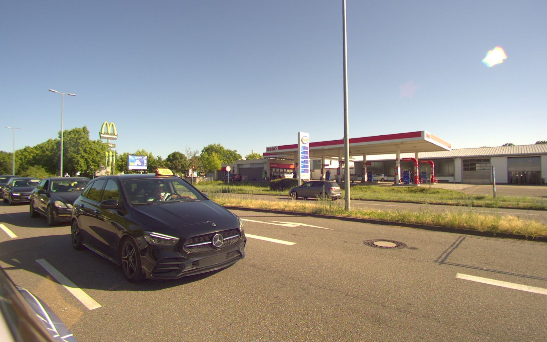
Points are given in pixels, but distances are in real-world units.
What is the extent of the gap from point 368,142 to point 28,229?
33113 mm

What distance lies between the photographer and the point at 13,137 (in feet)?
167

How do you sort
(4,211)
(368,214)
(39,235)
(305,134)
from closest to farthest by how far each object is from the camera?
(39,235)
(368,214)
(4,211)
(305,134)

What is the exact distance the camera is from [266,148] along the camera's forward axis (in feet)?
151

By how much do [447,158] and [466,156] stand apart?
2.91 m

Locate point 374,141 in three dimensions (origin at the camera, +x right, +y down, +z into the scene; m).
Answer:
(12.73, -3.36, 34.28)

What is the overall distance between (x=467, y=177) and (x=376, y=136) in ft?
82.1

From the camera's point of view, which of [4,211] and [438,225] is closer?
[438,225]

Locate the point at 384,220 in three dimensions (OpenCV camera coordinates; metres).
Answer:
(3.38, 1.44, 8.34)

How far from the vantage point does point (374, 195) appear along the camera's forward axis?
25513 millimetres

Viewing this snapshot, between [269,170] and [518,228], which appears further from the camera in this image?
[269,170]

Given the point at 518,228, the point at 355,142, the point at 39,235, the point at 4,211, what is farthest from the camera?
the point at 355,142

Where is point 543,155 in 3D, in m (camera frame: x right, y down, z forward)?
(40.01, -2.08, 41.41)

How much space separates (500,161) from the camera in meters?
44.7

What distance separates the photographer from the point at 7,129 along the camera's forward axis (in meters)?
50.4

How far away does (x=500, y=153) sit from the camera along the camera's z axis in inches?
1787

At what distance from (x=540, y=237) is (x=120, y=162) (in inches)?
3317

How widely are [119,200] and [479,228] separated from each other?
799cm

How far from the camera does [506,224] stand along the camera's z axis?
6744 mm

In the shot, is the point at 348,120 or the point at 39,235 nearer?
the point at 39,235

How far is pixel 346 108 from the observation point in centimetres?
986

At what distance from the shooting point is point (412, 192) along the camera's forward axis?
27828mm

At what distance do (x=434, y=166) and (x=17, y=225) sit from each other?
1779 inches
